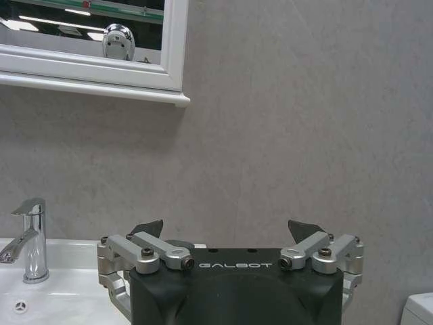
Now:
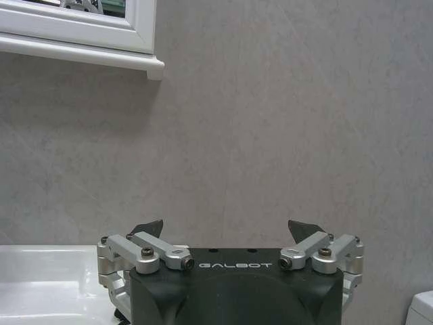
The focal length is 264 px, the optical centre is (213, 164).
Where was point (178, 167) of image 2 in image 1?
[198, 179]
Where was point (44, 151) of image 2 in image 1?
[92, 165]
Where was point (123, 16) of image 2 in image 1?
[159, 63]
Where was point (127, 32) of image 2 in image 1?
[161, 75]
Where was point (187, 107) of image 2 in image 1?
[207, 129]
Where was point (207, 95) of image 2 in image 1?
[223, 119]
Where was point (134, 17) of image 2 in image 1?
[167, 63]
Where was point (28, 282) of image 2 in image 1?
[78, 269]
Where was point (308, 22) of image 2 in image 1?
[311, 56]
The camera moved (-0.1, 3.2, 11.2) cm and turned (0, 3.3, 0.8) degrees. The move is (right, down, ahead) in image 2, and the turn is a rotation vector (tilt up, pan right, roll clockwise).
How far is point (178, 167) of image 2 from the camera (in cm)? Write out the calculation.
Same point in image 1: (198, 179)
Lens distortion: small
Without the rotation = (198, 179) rotated by (0, -3.3, -0.8) degrees = (183, 179)
Shift in y = 179 - 167 = 12 px
Pixels from centre = 179 - 164 = 15 px
Depth = (focal length · move down - pixels from centre · move ahead) / shift = (264 · 3.2 - 15 · 11.2) / 12 = (844.8 - 168) / 12 = 676.8 / 12 = 56.4 cm
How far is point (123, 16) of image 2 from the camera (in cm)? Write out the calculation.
Same point in image 1: (159, 63)
Lens distortion: small
Without the rotation = (159, 63) rotated by (0, -3.3, -0.8) degrees = (142, 62)
Shift in y = 62 - 16 = 46 px
Pixels from centre = 62 - 164 = -102 px
Depth = (focal length · move down - pixels from centre · move ahead) / shift = (264 · 3.2 - (-102) · 11.2) / 46 = (844.8 - (-1142.4)) / 46 = 1987.2 / 46 = 43.2 cm
